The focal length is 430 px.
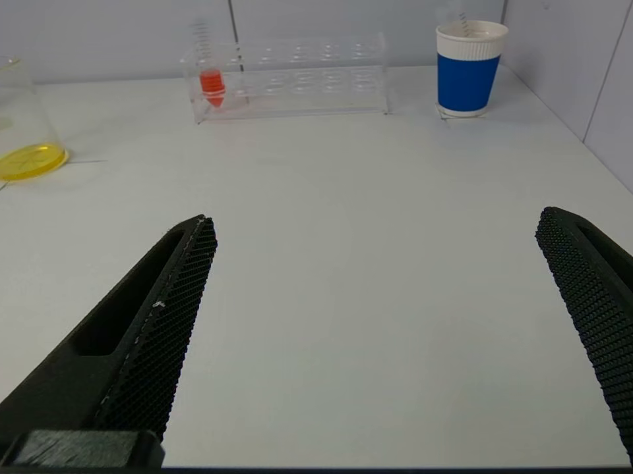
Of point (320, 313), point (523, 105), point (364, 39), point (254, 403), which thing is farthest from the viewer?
point (364, 39)

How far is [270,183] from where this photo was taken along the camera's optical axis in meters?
0.415

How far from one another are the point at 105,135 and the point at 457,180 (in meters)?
0.411

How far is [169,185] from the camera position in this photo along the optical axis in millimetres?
427

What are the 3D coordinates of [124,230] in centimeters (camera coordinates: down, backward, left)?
(-0.5, -37.4, 16.2)

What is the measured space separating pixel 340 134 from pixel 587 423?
0.365m

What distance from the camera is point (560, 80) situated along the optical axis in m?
0.477

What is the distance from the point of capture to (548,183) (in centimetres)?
38.2

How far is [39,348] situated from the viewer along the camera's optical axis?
0.925ft

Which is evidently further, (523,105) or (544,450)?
(523,105)

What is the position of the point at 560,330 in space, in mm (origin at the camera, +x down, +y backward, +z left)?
(58, -255, -151)

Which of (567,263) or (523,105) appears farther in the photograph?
(523,105)

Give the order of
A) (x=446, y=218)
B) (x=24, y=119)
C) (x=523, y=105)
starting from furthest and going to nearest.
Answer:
(x=523, y=105)
(x=24, y=119)
(x=446, y=218)

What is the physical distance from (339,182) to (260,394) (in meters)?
0.224

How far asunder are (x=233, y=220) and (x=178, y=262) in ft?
0.894

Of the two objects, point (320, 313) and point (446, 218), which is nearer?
point (320, 313)

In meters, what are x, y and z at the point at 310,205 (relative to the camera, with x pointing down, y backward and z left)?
(-0.028, -0.382, 0.004)

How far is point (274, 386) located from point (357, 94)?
40.5 centimetres

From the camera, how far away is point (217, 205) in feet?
1.292

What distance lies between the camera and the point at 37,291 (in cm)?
32.3

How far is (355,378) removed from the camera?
0.797 feet

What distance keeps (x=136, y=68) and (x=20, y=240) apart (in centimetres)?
41.1

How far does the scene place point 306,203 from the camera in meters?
0.385
